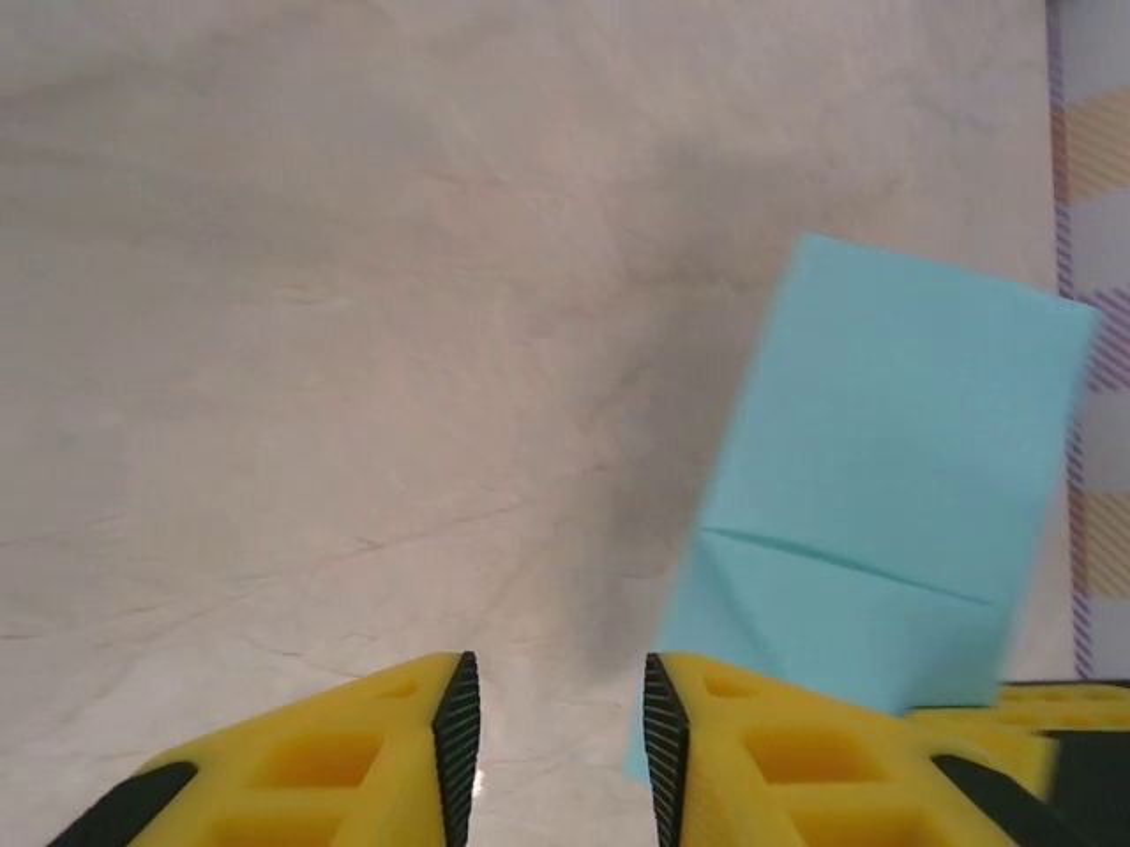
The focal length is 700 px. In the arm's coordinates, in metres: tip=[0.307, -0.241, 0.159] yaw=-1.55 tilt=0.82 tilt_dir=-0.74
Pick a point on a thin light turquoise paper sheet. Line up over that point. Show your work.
Thin light turquoise paper sheet: pixel (860, 551)
Spot straight below the gripper: (277, 587)
Gap right in the image ≈ 0.141 m
Gap up in the image ≈ 0.009 m
Image right, in the arm's axes = (cos(yaw), sin(yaw)) = (cos(-1.55), sin(-1.55)) = (0.021, -1.000)
Image up, in the arm's axes = (-sin(yaw), cos(yaw)) = (1.000, 0.021)
Move = gap right * image right + gap up * image up = 0.141 * (0.021, -1.000) + 0.009 * (1.000, 0.021) = (0.012, -0.141) m
Goal = tip + move = (0.307, -0.241) + (0.012, -0.141) = (0.319, -0.382) m
Length of the move = sqrt(0.012^2 + (-0.141)^2) = 0.142 m
Already lined up (within 0.02 m)? 0.142 >= 0.02, so no
